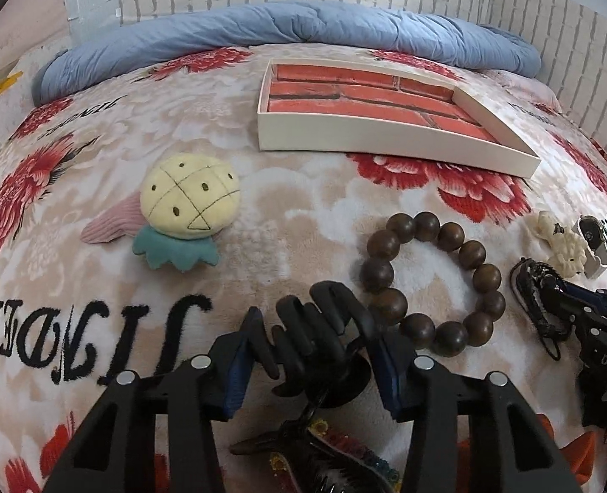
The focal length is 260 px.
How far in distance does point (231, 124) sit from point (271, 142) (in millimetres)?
74

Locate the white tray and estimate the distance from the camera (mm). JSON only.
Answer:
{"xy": [354, 137], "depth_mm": 201}

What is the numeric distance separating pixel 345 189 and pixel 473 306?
0.394 ft

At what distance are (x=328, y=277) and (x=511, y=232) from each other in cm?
16.8

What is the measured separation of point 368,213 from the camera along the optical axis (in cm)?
17.4

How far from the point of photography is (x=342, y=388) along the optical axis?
3.88 inches

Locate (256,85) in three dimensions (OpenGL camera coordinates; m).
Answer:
(-0.070, 0.233, -0.325)

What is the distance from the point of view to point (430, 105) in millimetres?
329

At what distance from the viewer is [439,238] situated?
0.511 feet

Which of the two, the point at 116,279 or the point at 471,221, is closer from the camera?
the point at 116,279

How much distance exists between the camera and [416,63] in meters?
0.547

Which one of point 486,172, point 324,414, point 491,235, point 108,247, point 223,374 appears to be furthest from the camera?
point 486,172

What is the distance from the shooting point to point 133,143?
0.744ft

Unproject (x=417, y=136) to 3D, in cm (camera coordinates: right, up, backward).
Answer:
(9.8, 9.6, -19.7)

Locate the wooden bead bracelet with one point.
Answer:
(434, 284)

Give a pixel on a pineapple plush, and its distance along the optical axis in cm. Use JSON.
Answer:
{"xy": [188, 212], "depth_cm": 12.5}

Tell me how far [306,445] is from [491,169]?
0.979 ft

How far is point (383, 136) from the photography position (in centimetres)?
19.9

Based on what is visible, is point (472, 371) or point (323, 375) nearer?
point (323, 375)

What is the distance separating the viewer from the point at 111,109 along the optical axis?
31.4 cm
